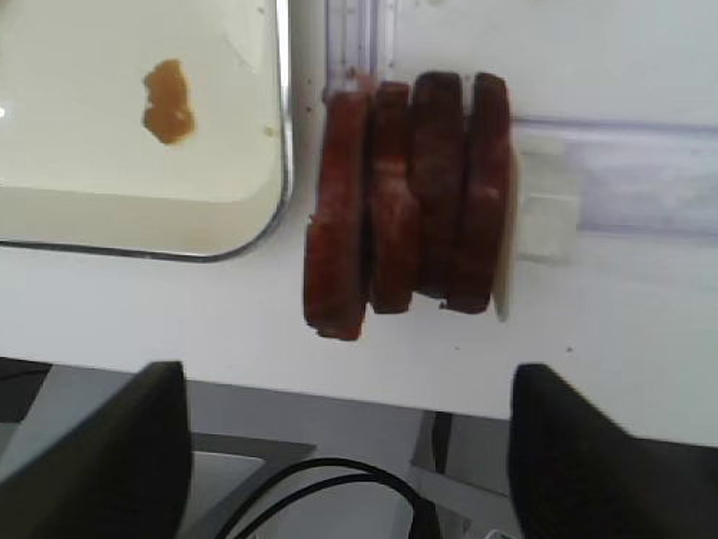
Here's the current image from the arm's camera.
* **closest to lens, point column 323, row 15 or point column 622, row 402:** point column 323, row 15
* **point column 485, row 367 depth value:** 24.1 cm
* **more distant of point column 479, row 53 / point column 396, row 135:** point column 479, row 53
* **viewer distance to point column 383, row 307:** 17.5 cm
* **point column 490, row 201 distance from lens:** 15.5 cm
